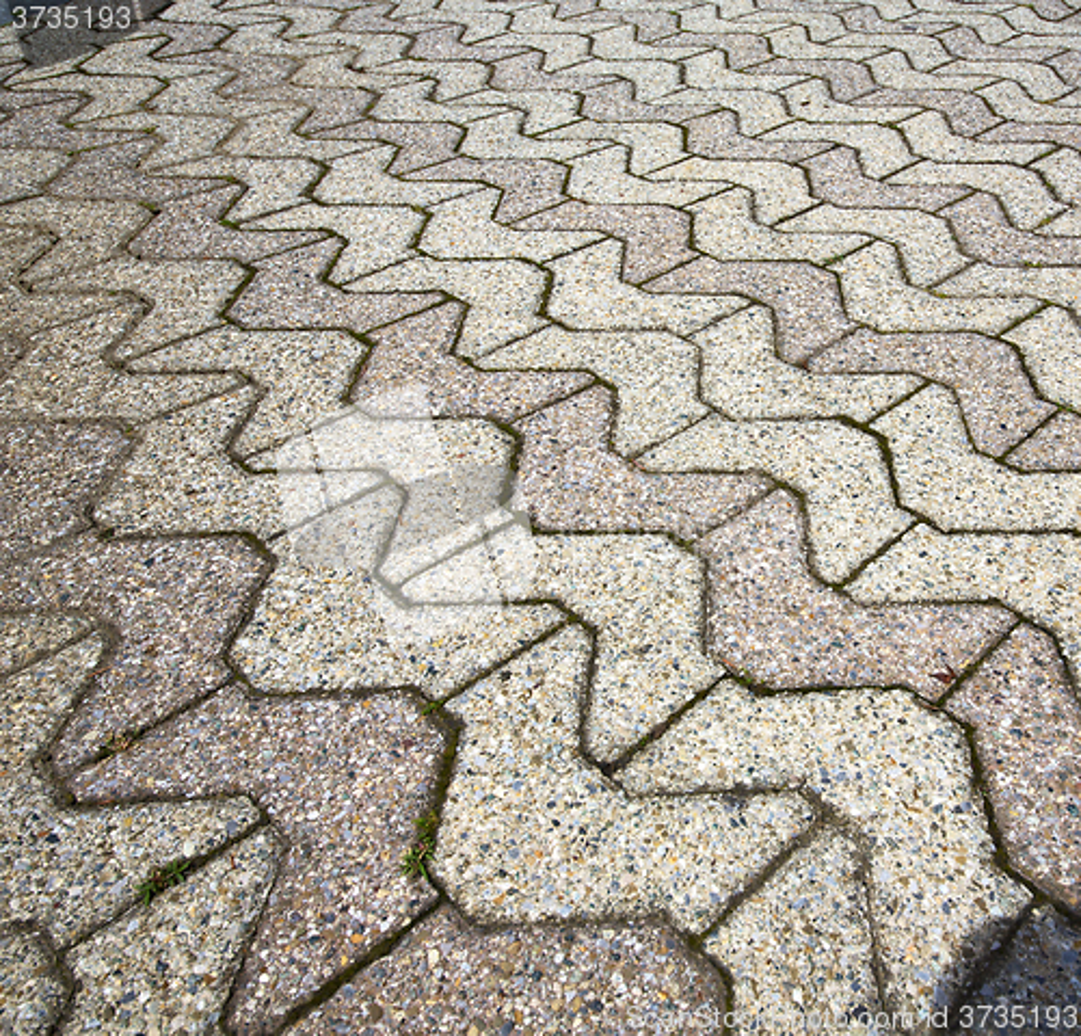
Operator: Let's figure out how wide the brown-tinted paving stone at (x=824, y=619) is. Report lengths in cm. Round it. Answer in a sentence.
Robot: That'd be about 10cm.
